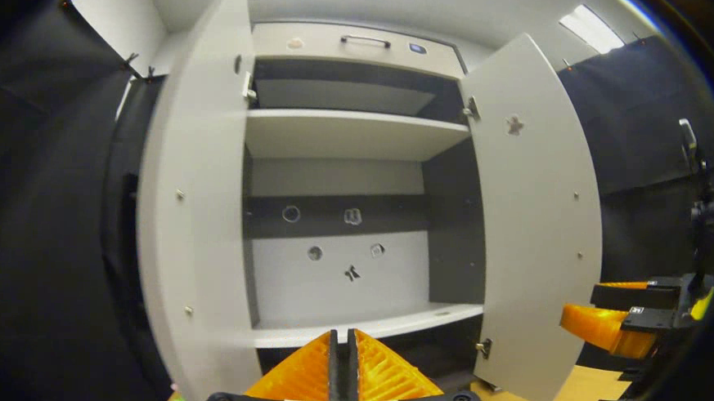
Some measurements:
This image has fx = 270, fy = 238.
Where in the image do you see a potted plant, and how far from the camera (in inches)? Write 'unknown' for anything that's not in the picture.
unknown
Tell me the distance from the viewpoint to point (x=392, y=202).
26.9 inches
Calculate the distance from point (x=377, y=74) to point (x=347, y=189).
12.8 inches
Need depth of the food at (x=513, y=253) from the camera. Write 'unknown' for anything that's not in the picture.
unknown
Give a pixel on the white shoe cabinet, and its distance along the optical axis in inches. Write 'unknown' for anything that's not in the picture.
(x=352, y=137), 20.3 inches
